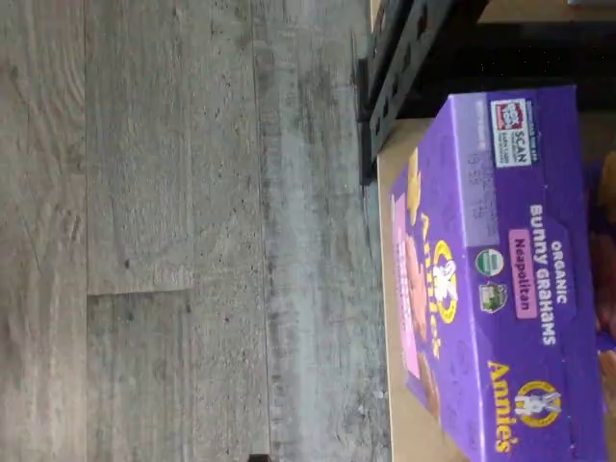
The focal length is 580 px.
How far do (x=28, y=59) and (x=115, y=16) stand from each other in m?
0.081

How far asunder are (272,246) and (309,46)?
0.177m

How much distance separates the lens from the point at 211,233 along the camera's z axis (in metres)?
0.479

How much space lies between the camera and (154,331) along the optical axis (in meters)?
0.467

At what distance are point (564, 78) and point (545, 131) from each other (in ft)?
0.616

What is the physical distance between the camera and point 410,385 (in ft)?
1.213

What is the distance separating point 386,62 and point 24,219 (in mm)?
314

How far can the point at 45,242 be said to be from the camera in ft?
1.551

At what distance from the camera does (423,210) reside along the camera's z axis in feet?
0.896

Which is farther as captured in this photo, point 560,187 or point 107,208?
point 107,208

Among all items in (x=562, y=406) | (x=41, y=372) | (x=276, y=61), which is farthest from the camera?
(x=276, y=61)

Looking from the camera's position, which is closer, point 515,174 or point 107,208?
point 515,174

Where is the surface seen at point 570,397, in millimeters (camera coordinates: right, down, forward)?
(88, 54, 204)

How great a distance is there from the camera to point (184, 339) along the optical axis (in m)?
0.467

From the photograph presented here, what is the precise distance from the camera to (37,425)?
0.454m

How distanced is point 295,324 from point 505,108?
0.297m

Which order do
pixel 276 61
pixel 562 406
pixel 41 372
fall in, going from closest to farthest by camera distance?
pixel 562 406 < pixel 41 372 < pixel 276 61

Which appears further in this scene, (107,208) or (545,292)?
(107,208)

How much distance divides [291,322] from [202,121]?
185 mm

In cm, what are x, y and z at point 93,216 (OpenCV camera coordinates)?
(-18.2, -2.1, 47.7)

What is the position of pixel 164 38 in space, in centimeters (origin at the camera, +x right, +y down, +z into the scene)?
(-13.0, -17.2, 49.8)

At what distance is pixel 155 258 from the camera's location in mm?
474

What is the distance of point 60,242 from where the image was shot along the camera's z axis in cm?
47.3
